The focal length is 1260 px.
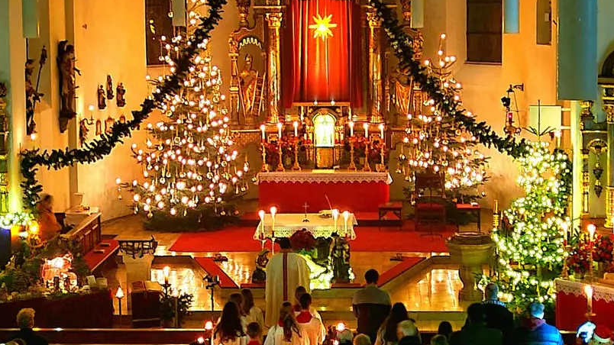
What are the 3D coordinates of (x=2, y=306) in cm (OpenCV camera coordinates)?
(-356, 157, 1491)

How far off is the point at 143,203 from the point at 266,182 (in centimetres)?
255

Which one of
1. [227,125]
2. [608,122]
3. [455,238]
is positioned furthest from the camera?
[227,125]

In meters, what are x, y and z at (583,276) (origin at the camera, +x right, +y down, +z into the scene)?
(3.25, 1.23, 14.93)

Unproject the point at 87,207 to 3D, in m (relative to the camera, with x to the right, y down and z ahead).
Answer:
(-3.60, 0.58, 20.80)

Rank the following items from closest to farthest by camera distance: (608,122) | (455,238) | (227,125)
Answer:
1. (608,122)
2. (455,238)
3. (227,125)

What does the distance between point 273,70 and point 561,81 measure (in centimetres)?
1420

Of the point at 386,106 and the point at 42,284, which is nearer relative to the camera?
the point at 42,284

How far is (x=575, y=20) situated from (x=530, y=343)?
2839 millimetres

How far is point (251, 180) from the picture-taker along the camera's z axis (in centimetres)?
2580

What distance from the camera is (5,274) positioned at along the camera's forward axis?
610 inches

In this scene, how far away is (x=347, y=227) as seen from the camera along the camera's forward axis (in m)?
19.0

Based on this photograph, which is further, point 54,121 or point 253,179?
point 253,179

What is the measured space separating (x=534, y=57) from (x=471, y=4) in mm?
4306

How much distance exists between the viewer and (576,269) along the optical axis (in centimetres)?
1503

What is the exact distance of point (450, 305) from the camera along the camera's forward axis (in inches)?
675

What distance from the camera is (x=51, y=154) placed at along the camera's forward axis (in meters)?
17.1

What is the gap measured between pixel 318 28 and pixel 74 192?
21.4 feet

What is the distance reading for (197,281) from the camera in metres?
18.7

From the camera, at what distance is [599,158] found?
51.7ft

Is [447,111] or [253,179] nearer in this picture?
[447,111]

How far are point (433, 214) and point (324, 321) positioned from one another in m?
6.34

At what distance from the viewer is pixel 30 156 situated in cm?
1715
